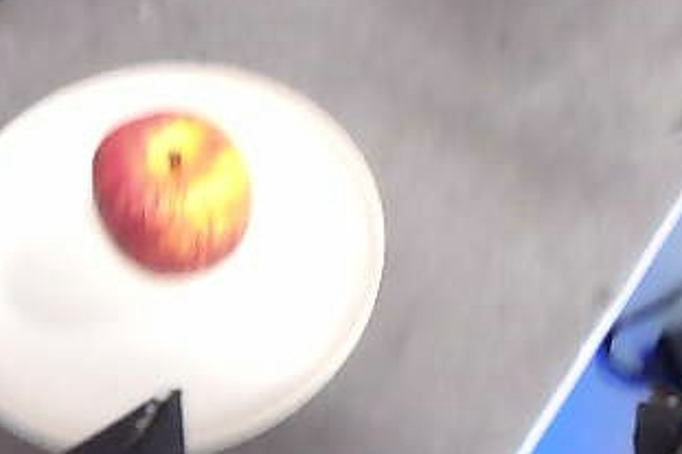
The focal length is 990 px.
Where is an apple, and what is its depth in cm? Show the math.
Location: (172, 189)
Edge pixels: (172, 112), (172, 273)
Span in pixels = 273 - 112 = 161 px
Actual span ≈ 7.3 cm
Depth = focal length × actual span / span in pixels = 990 × 7.3 / 161 = 44.9 cm
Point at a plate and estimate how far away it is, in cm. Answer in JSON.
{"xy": [60, 336], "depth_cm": 45.1}
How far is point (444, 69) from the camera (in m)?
0.545
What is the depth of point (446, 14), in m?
0.564
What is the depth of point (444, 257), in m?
0.490
